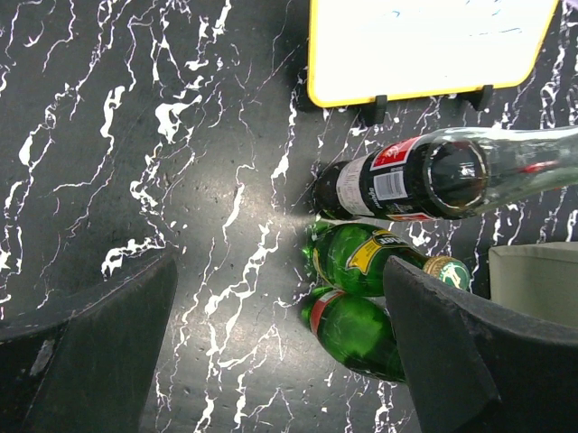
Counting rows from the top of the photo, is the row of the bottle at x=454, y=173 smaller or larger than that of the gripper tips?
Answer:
smaller
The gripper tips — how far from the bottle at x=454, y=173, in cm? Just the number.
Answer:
12.4
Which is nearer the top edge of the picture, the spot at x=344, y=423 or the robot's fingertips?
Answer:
the robot's fingertips
